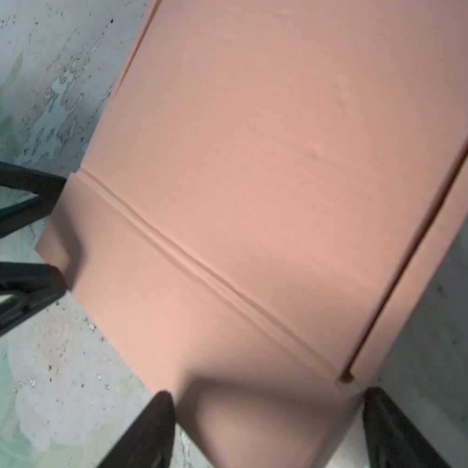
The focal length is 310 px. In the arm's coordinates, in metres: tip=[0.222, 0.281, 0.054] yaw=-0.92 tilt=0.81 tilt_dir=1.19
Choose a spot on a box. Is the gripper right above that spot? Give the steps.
Box: pixel (313, 111)
Going straight down, the gripper lands at: (260, 406)
Gap right in the picture ≈ 0.022 m
Gap up in the picture ≈ 0.083 m
Picture right, in the arm's axes = (cos(yaw), sin(yaw)) = (cos(-0.92), sin(-0.92)) = (0.606, -0.796)
Picture up, in the arm's axes = (-sin(yaw), cos(yaw)) = (0.796, 0.606)
Move = gap right × picture right + gap up × picture up = 0.022 × (0.606, -0.796) + 0.083 × (0.796, 0.606) = (0.079, 0.033) m
Target = tip + move = (0.222, 0.281) + (0.079, 0.033) = (0.301, 0.314) m
Length of the move = √(0.079² + 0.033²) = 0.086 m
Lined up (within 0.02 m)? 0.086 ≥ 0.02, so no
